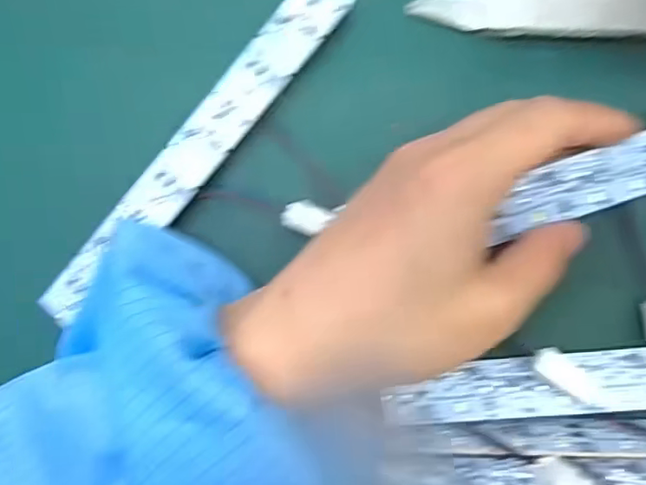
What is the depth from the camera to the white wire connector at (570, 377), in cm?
23.5
